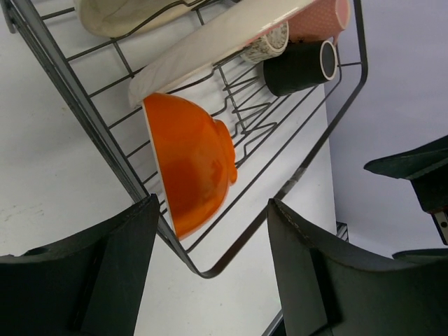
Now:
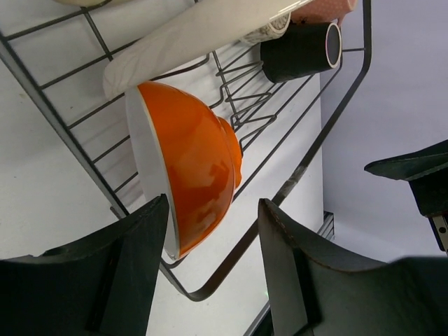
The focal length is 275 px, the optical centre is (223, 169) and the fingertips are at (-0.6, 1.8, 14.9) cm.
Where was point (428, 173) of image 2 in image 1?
[427, 171]
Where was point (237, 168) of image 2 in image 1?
[231, 166]
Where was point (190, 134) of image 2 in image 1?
[186, 137]
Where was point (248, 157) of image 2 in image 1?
[252, 161]
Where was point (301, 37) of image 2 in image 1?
[298, 54]
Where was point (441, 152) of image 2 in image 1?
[435, 149]
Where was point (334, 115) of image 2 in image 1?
[334, 122]
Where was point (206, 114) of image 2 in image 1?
[204, 119]
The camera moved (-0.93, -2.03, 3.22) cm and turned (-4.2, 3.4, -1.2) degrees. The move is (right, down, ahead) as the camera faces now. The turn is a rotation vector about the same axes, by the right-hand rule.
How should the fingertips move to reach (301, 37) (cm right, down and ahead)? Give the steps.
Match in image 1: (298, 54)
Lens distortion: small
Corrected for the turn = (298, 54) rotated by (4.2, -3.4, 1.2) degrees = (286, 33)
Shift in x = 286 - 301 = -15 px
Pixels from centre = 286 - 223 = 63 px
Depth = (focal length * move right - pixels from centre * move ahead) / shift = (275 * (-0.93) - 63 * 3.22) / (-15) = (-255.75 - 202.86) / (-15) = -458.61 / (-15) = 30.6 cm
Right of the camera ~ 8.8 cm
Down from the camera ~ -14.9 cm
Offset = (right, down, depth) - fingertips = (8.8, -14.9, 30.6) - (-0.6, 1.8, 14.9) = (9.4, -16.7, 15.7) cm
Between the fingers? no
